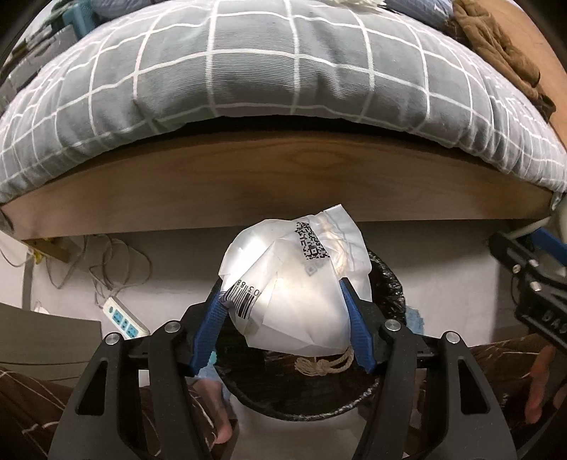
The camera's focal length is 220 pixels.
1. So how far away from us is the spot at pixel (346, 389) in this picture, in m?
0.255
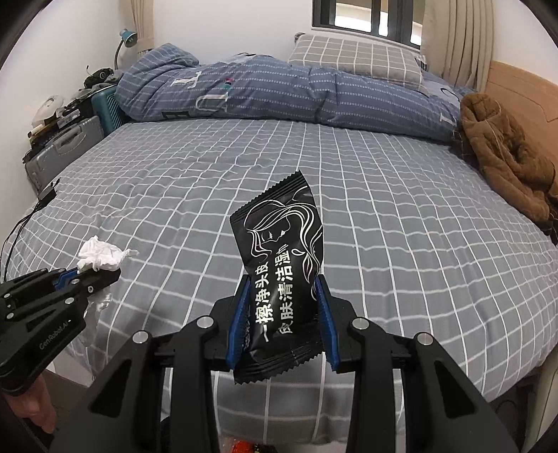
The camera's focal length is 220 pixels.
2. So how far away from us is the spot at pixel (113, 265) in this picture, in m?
0.124
